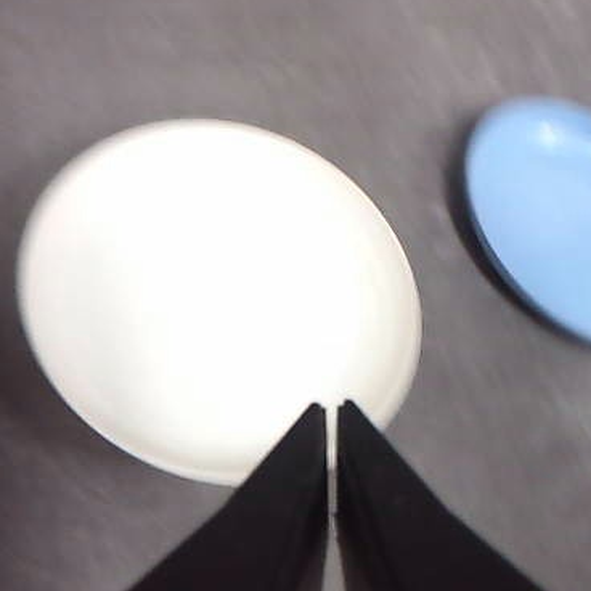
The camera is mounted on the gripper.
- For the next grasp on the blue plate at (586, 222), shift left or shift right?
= right
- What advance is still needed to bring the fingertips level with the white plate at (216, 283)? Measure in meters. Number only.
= 0.26
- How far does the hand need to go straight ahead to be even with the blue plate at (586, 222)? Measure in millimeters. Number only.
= 388
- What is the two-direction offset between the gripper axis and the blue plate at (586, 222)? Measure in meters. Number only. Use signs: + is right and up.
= 0.18, -0.09
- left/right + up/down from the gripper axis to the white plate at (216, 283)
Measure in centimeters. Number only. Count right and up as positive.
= -6, -8
